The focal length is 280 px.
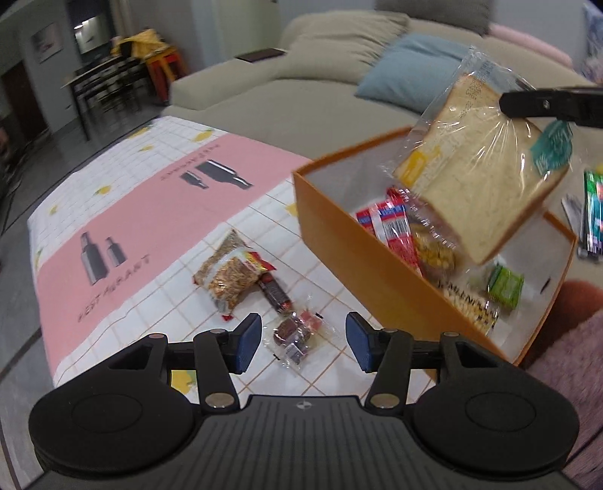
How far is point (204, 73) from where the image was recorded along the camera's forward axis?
0.95 m

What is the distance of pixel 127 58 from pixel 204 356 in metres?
3.38

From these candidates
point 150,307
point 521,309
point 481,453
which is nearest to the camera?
point 481,453

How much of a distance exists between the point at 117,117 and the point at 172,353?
374.3 cm

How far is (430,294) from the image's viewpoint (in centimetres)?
19.8

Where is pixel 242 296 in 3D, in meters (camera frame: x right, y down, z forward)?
(-0.076, 0.056, 0.345)

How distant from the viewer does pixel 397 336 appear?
9.7 cm

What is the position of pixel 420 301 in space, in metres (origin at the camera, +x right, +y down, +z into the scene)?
(0.096, 0.040, 0.213)

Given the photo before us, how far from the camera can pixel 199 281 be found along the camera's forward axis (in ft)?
1.10

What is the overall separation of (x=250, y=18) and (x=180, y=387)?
300.9 centimetres

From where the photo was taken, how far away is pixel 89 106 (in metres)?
2.58

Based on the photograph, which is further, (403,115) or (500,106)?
(403,115)

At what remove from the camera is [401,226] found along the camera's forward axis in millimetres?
314

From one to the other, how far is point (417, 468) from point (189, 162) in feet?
2.18

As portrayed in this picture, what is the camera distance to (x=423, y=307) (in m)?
0.21

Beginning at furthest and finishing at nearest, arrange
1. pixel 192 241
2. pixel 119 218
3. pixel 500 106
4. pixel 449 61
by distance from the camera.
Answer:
pixel 449 61 → pixel 119 218 → pixel 192 241 → pixel 500 106

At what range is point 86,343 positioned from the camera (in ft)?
1.00

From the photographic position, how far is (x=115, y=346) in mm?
302

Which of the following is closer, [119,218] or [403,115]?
[119,218]

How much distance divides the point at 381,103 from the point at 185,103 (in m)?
0.76

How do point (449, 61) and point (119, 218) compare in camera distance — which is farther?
point (449, 61)

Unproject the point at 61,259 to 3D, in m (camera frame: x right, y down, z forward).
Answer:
(-0.506, 0.015, 0.429)

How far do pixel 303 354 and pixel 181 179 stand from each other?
1.495ft
